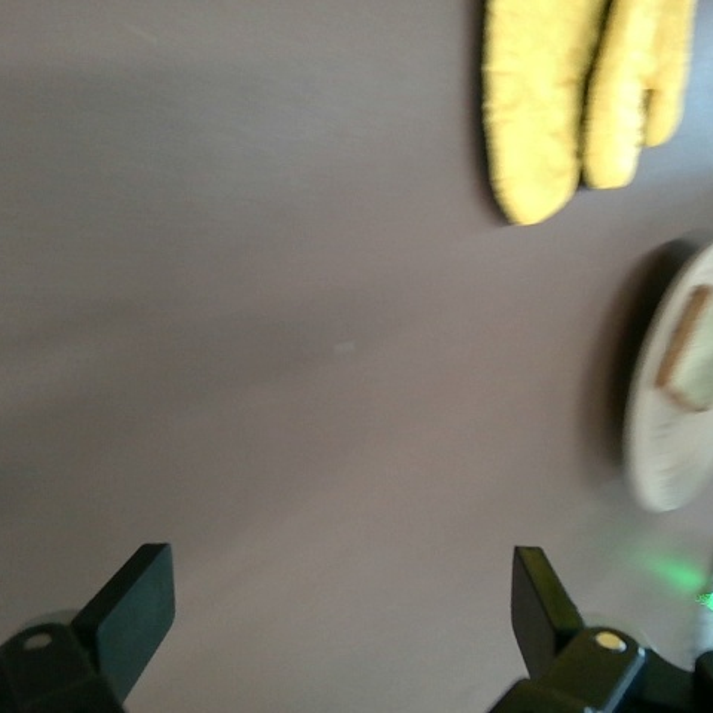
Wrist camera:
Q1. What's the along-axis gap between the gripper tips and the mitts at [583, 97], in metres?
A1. 0.26 m.

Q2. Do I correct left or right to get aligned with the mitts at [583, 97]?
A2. Right.

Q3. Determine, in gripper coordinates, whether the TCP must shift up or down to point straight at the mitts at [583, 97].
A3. Up.

